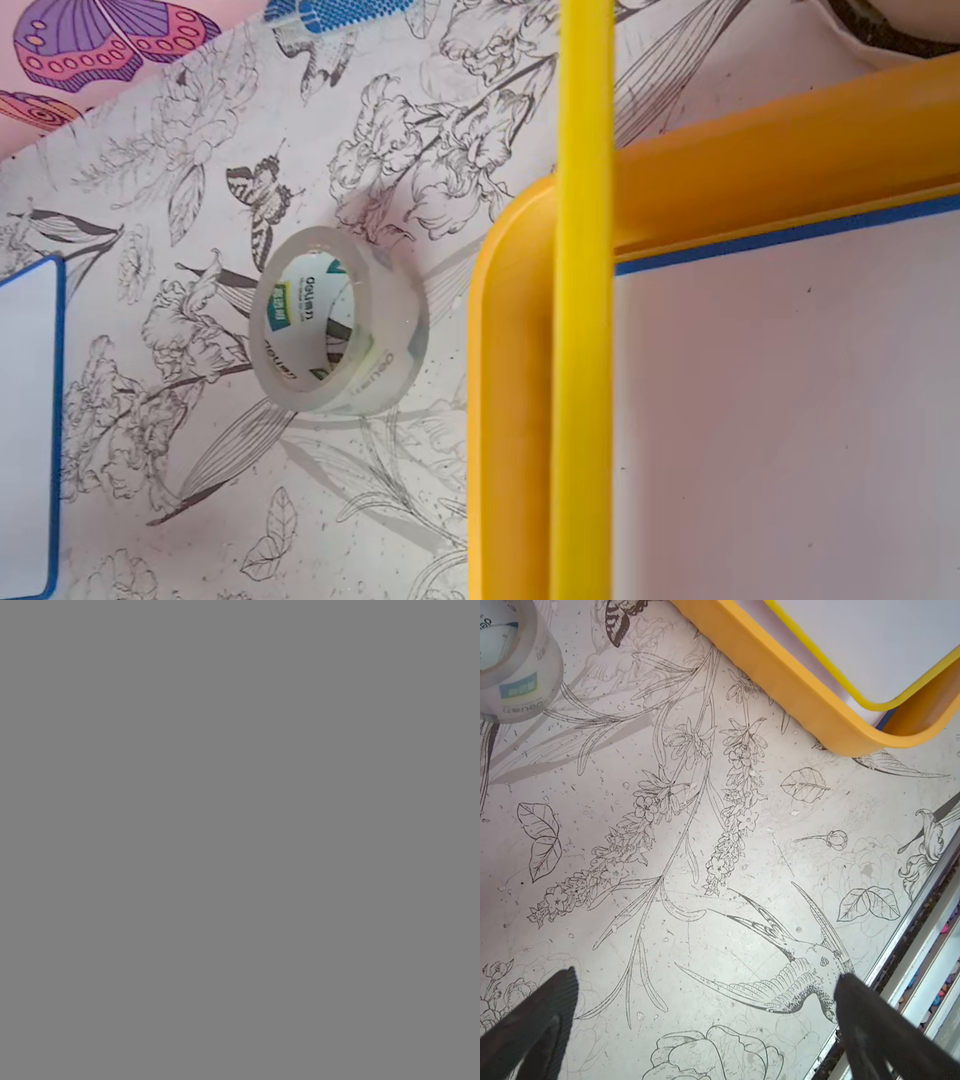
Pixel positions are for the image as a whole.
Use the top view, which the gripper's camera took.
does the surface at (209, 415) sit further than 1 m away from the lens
No
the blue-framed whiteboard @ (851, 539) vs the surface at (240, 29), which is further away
The surface at (240, 29)
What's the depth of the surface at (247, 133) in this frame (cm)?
53.8 cm
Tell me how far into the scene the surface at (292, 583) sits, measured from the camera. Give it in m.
0.422 m
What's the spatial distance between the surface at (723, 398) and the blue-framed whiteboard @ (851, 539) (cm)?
7.0 cm
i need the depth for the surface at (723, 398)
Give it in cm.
25.2 cm
